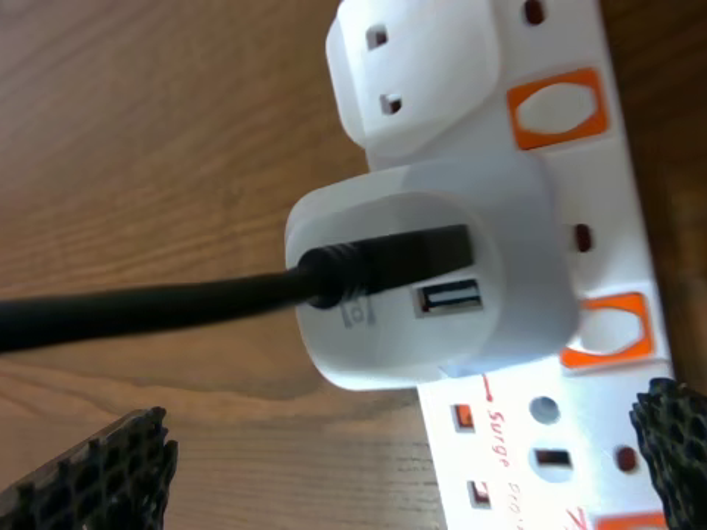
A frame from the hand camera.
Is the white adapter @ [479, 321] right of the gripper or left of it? right
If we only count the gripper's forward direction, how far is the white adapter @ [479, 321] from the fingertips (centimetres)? 0.8 cm
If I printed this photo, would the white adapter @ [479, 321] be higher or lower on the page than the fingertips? higher
